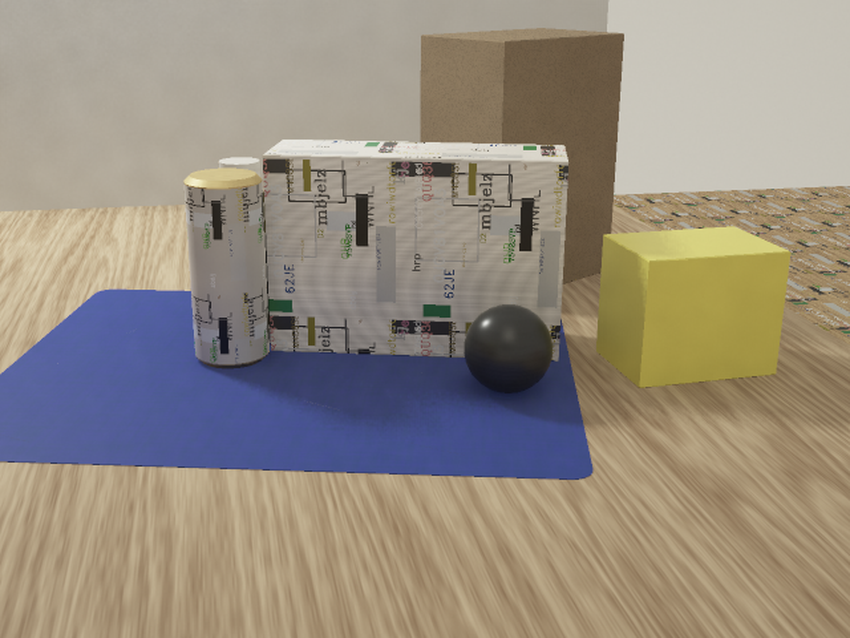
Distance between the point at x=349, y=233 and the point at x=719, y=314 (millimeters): 260
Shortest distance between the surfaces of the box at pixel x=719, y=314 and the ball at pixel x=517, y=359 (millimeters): 59
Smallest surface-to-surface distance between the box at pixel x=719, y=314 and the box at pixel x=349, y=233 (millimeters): 28
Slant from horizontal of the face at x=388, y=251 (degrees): 90
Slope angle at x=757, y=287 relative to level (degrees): 90
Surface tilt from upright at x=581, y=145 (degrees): 0
